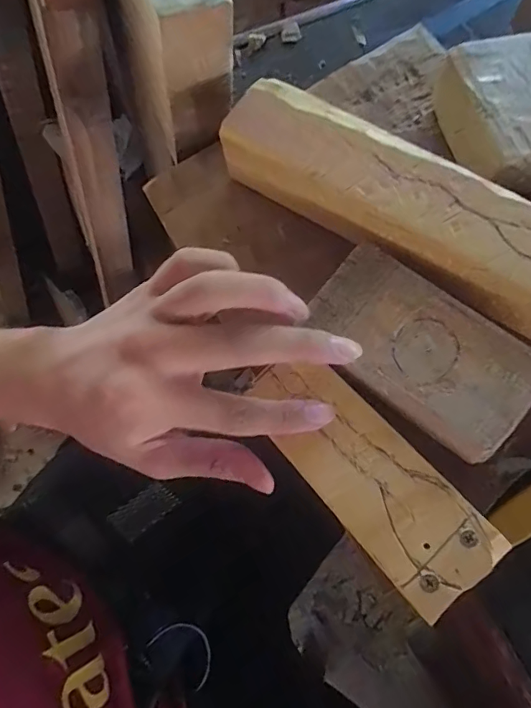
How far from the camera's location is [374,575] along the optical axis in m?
0.896

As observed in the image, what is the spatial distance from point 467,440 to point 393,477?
3.8cm

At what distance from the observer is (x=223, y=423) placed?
221 millimetres

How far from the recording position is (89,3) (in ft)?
1.015

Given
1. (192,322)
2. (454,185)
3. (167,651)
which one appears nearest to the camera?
(192,322)

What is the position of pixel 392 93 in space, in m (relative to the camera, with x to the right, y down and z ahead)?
(0.082, -0.166, 0.302)

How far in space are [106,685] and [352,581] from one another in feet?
2.294

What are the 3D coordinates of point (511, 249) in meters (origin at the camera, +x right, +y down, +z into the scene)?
(0.119, -0.050, 0.225)

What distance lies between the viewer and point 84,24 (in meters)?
0.321

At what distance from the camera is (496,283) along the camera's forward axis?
22.8 cm

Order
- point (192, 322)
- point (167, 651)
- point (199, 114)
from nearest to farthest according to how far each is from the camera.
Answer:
point (192, 322) < point (199, 114) < point (167, 651)

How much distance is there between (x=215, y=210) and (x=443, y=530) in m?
0.213

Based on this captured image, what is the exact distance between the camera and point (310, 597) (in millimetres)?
922

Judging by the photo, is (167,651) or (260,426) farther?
(167,651)

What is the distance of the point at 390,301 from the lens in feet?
0.787

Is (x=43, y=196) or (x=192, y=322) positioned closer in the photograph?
(x=192, y=322)

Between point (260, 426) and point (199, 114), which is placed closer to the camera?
point (260, 426)

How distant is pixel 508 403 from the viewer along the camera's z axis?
21.8cm

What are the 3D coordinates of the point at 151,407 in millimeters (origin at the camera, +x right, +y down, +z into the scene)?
(-48, 23, 212)

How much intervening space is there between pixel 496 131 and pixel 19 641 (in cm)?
35.9

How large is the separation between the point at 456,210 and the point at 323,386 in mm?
109

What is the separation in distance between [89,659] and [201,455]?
0.154 m

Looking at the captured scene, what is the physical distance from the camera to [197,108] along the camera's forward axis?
0.278m
